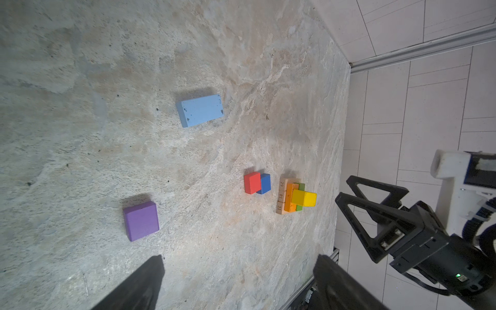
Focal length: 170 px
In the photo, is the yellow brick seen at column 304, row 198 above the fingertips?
yes

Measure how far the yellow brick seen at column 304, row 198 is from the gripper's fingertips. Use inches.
11.7 inches

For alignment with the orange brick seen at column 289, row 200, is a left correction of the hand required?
no

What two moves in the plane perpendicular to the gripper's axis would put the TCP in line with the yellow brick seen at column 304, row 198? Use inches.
5.5 inches to the right, then 5.2 inches down

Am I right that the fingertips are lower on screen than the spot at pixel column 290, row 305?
no

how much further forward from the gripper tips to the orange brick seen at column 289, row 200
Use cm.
24.4 centimeters

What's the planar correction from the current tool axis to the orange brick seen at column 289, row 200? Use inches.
4.5 inches to the right, then 5.8 inches down

